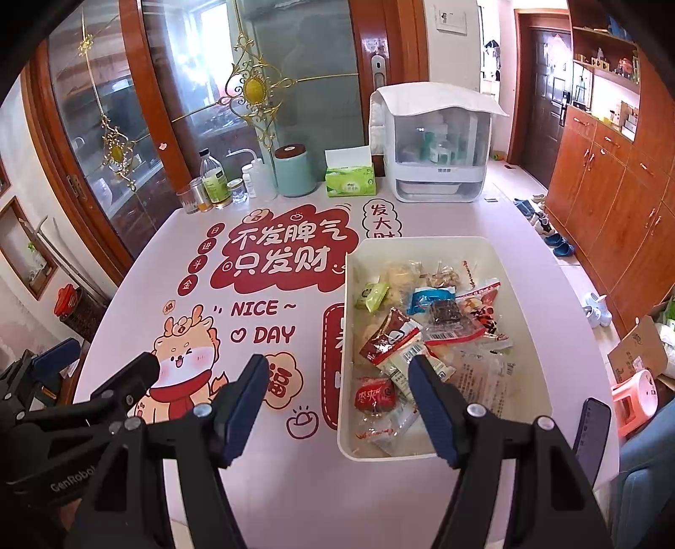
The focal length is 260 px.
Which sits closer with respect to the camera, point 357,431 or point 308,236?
point 357,431

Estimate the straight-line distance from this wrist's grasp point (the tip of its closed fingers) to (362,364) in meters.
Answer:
0.214

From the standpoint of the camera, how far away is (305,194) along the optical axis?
69.0 centimetres

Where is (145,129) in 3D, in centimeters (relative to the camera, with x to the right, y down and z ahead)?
(-68.0, -57.0, 57.9)

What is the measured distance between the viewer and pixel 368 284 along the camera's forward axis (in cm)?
42.0

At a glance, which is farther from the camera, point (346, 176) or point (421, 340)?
point (346, 176)

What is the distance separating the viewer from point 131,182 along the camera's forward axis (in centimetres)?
73.4

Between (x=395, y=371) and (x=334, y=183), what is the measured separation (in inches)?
20.14

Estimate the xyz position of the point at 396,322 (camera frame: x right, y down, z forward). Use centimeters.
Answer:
(7.7, 4.2, 33.8)

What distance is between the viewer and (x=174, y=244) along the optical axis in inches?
25.19

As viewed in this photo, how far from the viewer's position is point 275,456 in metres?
0.282

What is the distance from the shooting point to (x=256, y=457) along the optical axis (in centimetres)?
28.2

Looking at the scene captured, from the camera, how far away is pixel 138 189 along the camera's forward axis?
2.570 feet

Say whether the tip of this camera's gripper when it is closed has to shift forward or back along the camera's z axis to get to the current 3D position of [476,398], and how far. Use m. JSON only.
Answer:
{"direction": "forward", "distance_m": 0.106}

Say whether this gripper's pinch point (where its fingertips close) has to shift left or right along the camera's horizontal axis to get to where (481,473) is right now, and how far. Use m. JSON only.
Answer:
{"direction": "right", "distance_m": 0.038}

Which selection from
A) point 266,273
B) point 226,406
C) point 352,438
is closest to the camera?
point 226,406

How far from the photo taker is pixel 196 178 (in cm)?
67.7

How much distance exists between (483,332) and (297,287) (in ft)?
1.053

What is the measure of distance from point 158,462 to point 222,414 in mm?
36

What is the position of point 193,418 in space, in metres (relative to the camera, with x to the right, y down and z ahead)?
(-0.050, 0.044, 0.071)

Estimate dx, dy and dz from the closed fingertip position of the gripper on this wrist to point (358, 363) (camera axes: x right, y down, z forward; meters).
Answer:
(0.025, 0.060, 0.204)

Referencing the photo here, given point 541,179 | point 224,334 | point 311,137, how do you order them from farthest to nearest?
point 541,179, point 311,137, point 224,334

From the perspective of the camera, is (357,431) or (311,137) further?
(311,137)

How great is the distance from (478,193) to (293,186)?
1.646ft

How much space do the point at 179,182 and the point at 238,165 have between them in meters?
0.244

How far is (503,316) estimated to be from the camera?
326mm

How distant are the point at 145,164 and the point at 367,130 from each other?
84.9 centimetres
